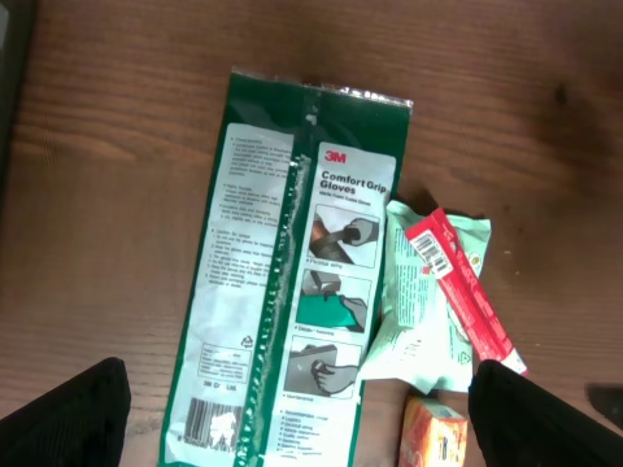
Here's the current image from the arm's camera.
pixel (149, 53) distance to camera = 31.3 centimeters
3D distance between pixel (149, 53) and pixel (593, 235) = 37.8 centimeters
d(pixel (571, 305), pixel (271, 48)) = 31.1 centimeters
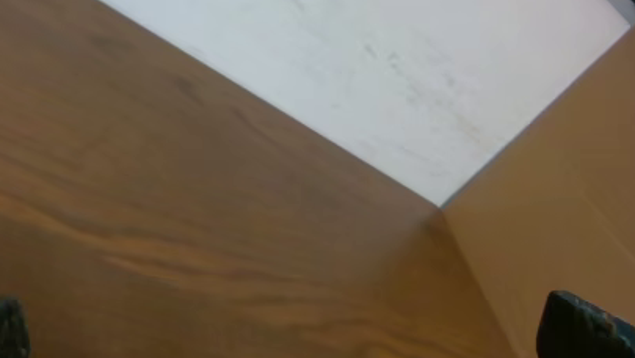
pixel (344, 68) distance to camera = 63.5 centimeters
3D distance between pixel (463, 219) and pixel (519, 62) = 22.9 centimeters
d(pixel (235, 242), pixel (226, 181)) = 7.1 centimeters
